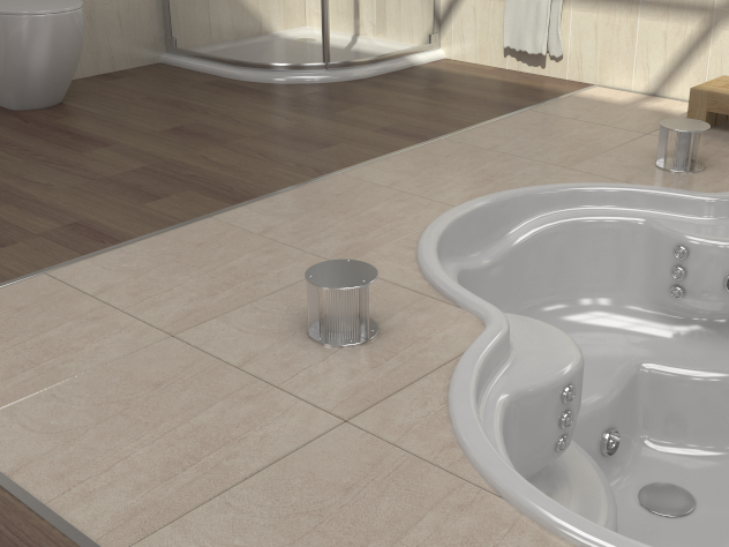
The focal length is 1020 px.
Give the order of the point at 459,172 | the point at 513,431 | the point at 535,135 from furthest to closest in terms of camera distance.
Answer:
1. the point at 535,135
2. the point at 459,172
3. the point at 513,431

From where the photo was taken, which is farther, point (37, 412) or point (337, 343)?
point (337, 343)

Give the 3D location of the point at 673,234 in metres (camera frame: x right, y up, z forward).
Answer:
(0.84, 0.11, 2.78)

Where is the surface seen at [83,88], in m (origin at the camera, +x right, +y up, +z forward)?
(-1.13, 0.75, 4.15)

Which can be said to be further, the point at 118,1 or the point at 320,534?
the point at 118,1

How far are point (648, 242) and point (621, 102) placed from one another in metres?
1.16

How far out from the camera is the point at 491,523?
5.08 ft

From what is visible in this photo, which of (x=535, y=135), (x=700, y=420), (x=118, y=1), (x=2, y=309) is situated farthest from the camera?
(x=118, y=1)

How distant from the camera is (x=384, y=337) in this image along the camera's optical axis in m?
2.11

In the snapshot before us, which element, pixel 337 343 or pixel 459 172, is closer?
pixel 337 343

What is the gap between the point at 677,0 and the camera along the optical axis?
3.78m

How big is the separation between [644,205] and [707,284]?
0.98 feet

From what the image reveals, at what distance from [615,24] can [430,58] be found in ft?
2.92

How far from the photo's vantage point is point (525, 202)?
9.47 ft

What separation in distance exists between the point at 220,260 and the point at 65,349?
52cm

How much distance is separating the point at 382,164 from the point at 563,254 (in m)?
0.64

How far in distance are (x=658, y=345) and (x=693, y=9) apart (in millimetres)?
1508

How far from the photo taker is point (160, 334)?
7.03 feet

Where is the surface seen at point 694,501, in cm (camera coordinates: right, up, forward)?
(85, -59, 263)

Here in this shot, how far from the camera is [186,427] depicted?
181 cm

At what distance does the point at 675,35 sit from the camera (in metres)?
3.83

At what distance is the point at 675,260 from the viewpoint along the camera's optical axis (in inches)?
110

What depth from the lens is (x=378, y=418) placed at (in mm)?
1829
